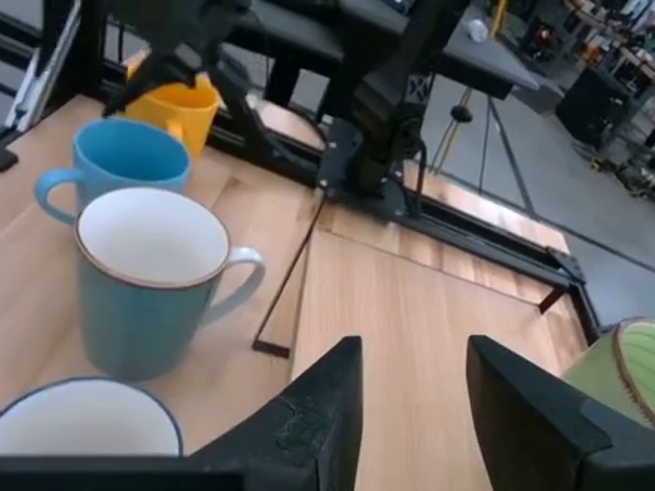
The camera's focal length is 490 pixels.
need width of the teal mug at [158, 255] 4.7in
How far is the teal mug at [158, 255] from me, looking through this camera? 12.0in
So how far is the teal mug at [158, 255] from the blue mug at [128, 155]? 6.6in
